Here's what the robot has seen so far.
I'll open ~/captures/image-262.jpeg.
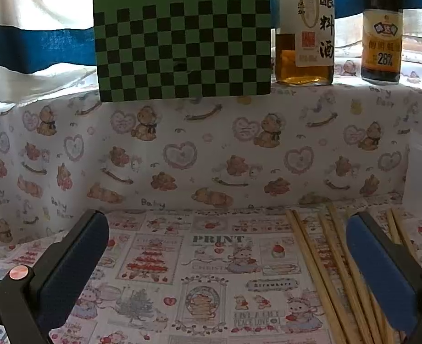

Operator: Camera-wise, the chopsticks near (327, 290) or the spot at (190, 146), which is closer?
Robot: the chopsticks near (327, 290)
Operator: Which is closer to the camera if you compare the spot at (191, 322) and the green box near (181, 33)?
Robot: the spot at (191, 322)
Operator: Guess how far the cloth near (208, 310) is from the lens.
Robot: 8.2 in
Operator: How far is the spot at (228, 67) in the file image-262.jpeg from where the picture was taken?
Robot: 9.9 in
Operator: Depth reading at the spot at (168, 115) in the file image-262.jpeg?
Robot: 11.3 in
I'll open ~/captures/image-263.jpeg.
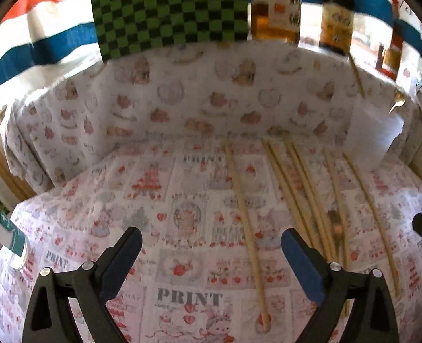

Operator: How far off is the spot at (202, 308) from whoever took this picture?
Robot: 4.2 in
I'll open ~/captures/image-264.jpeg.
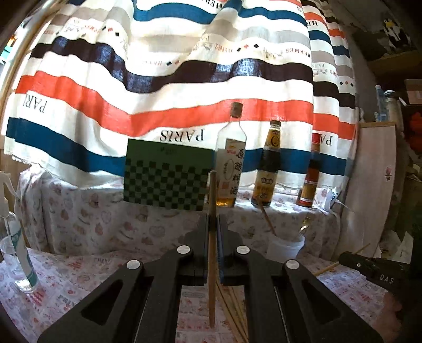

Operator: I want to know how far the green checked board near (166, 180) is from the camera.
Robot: 12.3 in
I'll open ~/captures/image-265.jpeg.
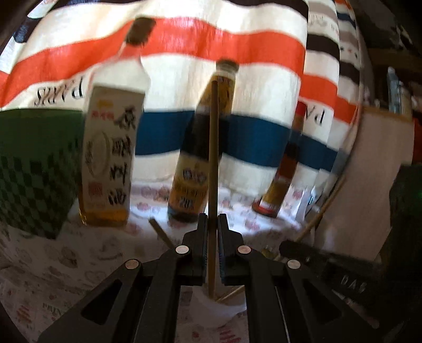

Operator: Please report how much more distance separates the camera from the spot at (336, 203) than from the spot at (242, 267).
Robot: 9.6 in
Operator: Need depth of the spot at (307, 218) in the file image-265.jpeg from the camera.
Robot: 13.8 in
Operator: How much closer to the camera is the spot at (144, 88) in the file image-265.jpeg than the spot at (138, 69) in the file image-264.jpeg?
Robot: 8.6 in
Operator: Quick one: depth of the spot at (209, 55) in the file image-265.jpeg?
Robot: 7.1 in
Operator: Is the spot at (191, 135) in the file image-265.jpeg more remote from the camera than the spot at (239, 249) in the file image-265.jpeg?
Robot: yes
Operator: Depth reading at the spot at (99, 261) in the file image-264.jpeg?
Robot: 11.0 in
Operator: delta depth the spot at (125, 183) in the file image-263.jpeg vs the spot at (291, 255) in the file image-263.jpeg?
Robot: 4.7 in
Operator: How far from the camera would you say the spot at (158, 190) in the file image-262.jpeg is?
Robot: 12.8 in
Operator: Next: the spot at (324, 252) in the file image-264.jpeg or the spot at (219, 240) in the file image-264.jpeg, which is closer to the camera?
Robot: the spot at (219, 240) in the file image-264.jpeg
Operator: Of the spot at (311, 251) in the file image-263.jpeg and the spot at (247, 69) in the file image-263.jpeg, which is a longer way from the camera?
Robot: the spot at (247, 69) in the file image-263.jpeg
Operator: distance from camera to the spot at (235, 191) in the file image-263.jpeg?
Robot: 7.5 in
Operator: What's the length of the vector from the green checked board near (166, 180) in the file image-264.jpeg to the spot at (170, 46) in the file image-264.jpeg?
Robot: 15.1 in
